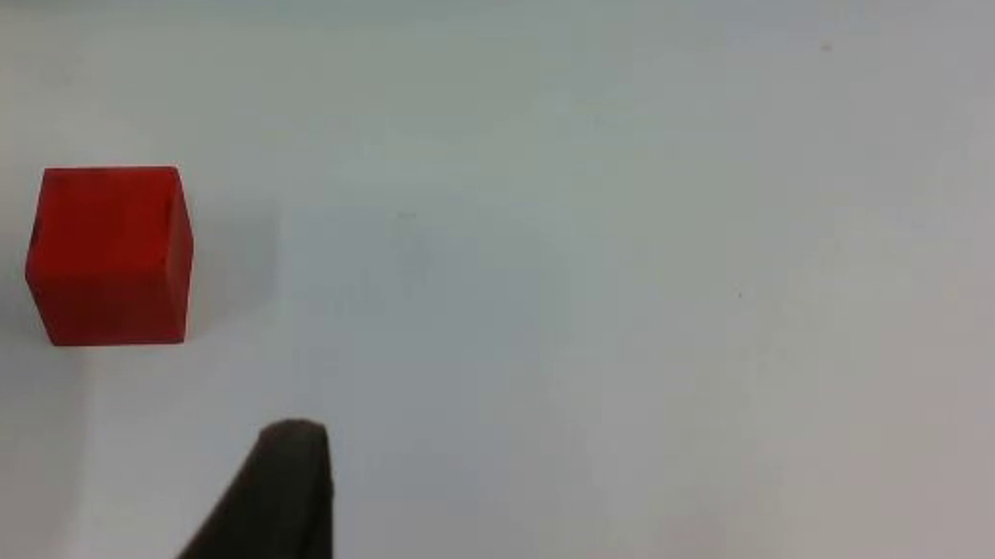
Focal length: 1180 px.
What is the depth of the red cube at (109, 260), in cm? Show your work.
Physical size: about 6.5 cm
Edge pixels: (109, 169), (109, 343)
Size in the image = 343 - 169 = 174 px
Distance from the camera = focal length * physical size / size in the image = 1180 * 6.5 / 174 = 44.1 cm
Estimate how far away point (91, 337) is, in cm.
43.6
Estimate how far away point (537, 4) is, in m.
0.563
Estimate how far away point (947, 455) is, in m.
0.410
